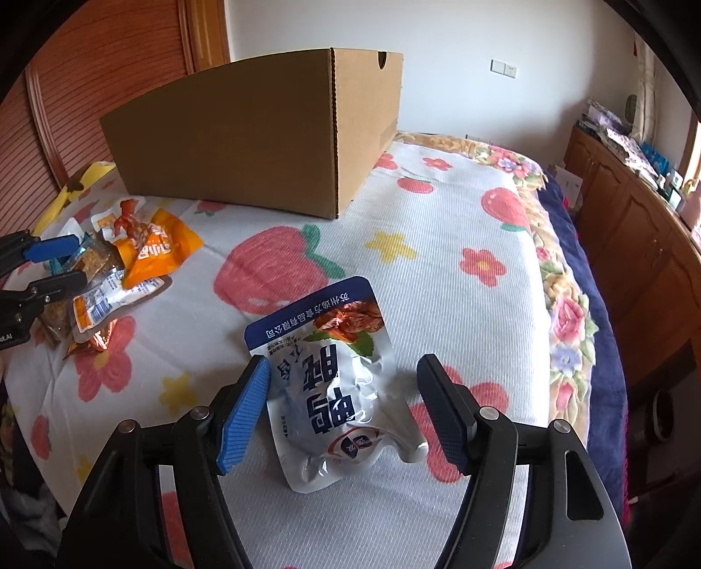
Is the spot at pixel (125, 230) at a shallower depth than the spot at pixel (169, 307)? no
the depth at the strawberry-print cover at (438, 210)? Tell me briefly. Roughly 8.0 in from the viewpoint.
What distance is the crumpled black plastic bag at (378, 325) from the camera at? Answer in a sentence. I can't find the crumpled black plastic bag in this picture.
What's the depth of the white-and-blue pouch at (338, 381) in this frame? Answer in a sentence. It's 3.8 in away.
